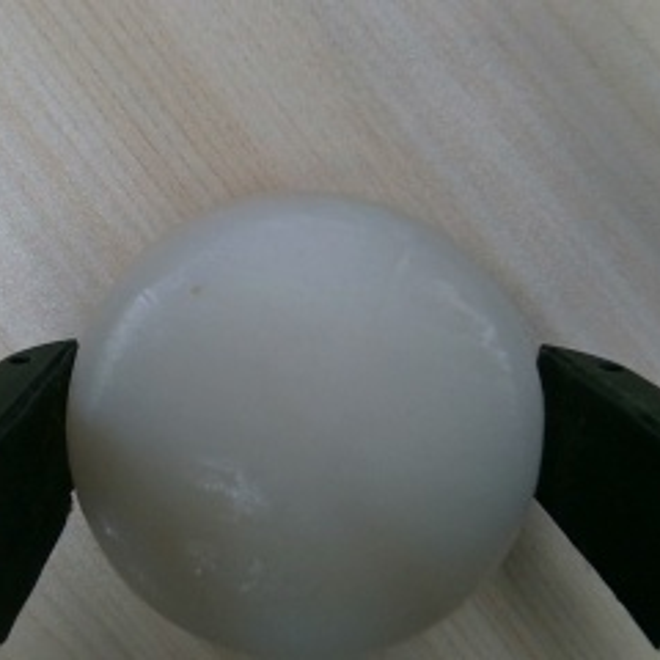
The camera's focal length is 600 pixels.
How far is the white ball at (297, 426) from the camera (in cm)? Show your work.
Actual size: about 6.0 cm
Endpoints: (70, 426), (540, 426)
Size in pixels = 540 - 70 = 470 px
Depth = focal length * actual size / size in pixels = 600 * 6.0 / 470 = 7.7 cm
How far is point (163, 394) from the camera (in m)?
0.074
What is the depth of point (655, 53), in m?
0.103
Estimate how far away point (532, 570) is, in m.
0.116
